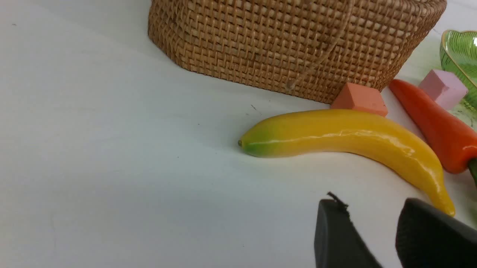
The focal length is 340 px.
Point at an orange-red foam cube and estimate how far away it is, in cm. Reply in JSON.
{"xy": [360, 98], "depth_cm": 30.6}
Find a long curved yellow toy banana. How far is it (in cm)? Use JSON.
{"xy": [356, 132], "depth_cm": 27.7}
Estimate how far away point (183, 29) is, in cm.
28.6
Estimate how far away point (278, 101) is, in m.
0.332
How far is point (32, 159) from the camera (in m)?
0.209
